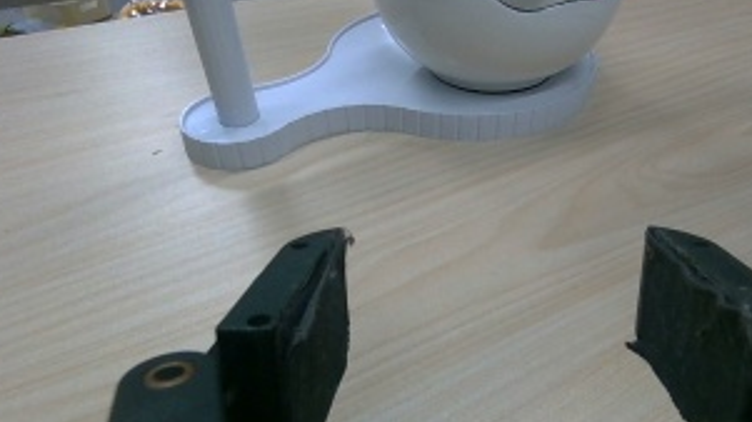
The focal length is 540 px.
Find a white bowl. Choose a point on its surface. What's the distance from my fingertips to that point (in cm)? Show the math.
Where the fingertips would meet: at (497, 263), depth ≈ 11.4 cm
White bowl: at (493, 3), depth ≈ 24.1 cm
Forward = object depth − fingertip depth = 24.1 − 11.4 = 12.7 cm
Right of the fingertips ≈ 0.9 cm
Down from the fingertips ≈ -10.7 cm
Straight-line distance = √(forward² + right² + down²) = √(12.7² + 0.9² + (-10.7)²) = 16.6 cm
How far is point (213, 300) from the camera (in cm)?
20.2
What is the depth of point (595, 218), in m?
0.244
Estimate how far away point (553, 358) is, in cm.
18.7
